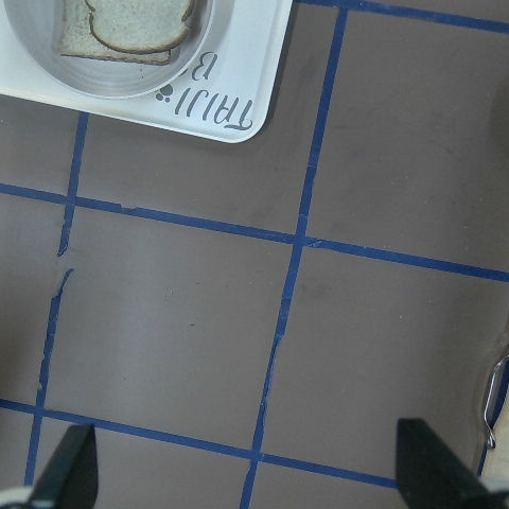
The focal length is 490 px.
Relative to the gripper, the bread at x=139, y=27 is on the left.
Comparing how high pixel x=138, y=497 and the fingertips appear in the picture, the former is lower.
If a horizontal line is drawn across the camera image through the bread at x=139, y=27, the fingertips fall below it.
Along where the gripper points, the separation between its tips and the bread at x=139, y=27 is 35.1cm.
